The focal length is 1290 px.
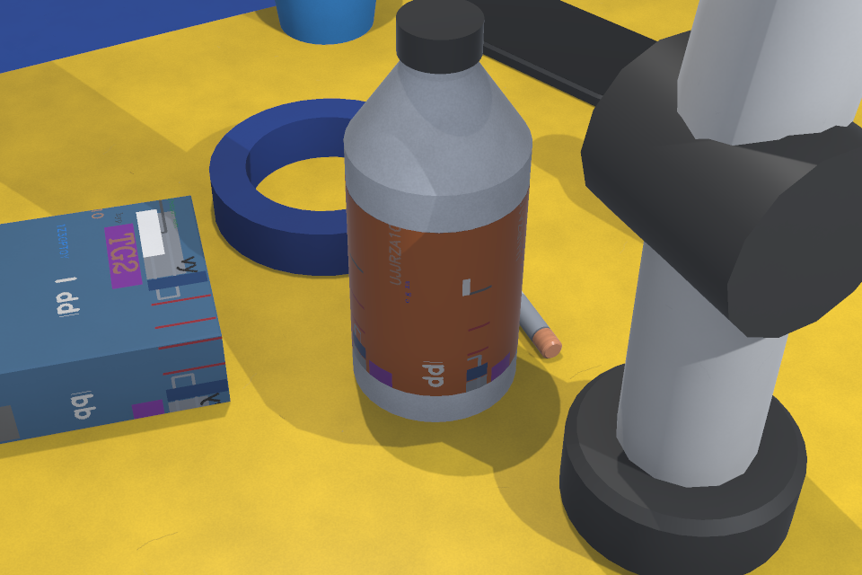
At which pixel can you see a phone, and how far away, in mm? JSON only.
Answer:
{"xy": [559, 44], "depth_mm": 725}

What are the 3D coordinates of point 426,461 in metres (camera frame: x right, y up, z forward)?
(-0.002, -0.068, 0.502)

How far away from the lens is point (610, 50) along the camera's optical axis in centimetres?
72.0

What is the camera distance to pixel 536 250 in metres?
0.601

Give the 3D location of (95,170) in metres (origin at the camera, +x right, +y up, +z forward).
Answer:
(-0.167, 0.059, 0.645)

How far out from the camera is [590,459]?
0.458 m

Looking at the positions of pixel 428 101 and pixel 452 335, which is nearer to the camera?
pixel 428 101

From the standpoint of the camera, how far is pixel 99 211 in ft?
1.828

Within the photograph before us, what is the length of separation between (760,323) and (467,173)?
0.118m

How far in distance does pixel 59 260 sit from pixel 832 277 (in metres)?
0.310

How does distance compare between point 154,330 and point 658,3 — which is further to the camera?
point 658,3

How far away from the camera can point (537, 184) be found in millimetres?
639

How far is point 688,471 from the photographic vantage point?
1.454 ft

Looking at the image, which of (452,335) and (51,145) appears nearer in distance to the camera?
(452,335)

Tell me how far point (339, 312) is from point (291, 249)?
3.7cm

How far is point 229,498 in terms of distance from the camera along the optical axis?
48.8 cm

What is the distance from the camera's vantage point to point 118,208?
1.833 feet

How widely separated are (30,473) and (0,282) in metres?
0.080
